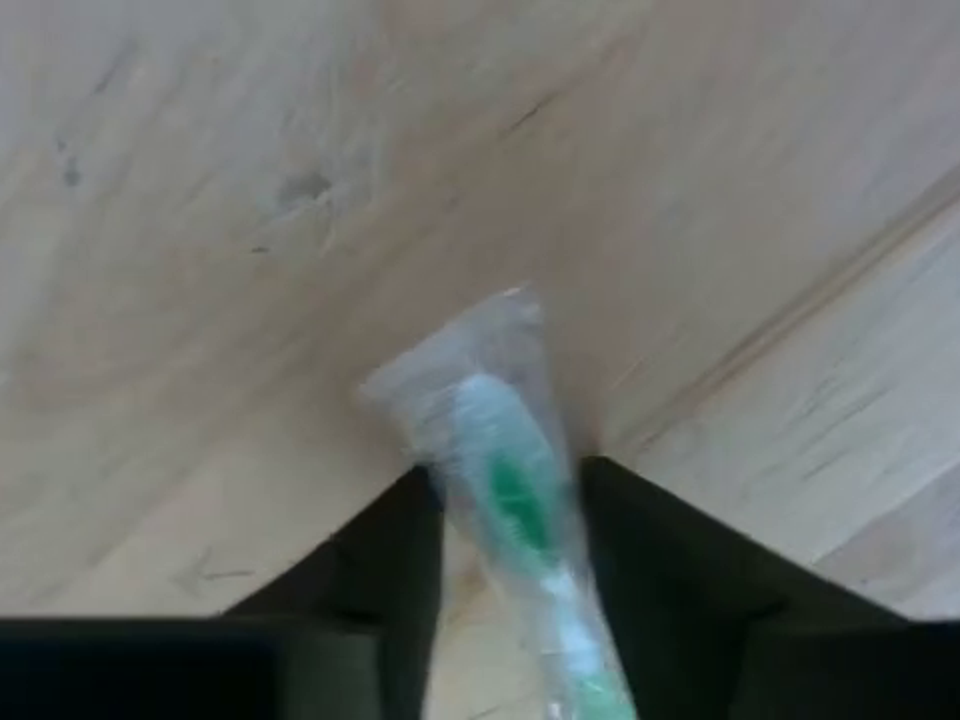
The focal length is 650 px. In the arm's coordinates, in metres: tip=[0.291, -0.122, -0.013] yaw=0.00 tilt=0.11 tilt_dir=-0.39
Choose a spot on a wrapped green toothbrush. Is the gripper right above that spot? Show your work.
Wrapped green toothbrush: pixel (505, 471)
Going straight down, the gripper lands at: (509, 479)
Error right in the image ~ -0.002 m
Error up in the image ~ 0.008 m
Image right, in the arm's axes = (cos(yaw), sin(yaw)) = (cos(0.00), sin(0.00)) = (1.000, 0.000)
Image up, in the arm's axes = (-sin(yaw), cos(yaw)) = (0.000, 1.000)
Move = error right * image right + error up * image up = -0.002 * (1.000, 0.000) + 0.008 * (0.000, 1.000) = (-0.002, 0.008) m
Target = tip + move = (0.291, -0.122) + (-0.002, 0.008) = (0.289, -0.114) m
Length of the move = sqrt((-0.002)**2 + 0.008**2) = 0.008 m
Lined up (within 0.02 m)? 0.008 < 0.02, so yes
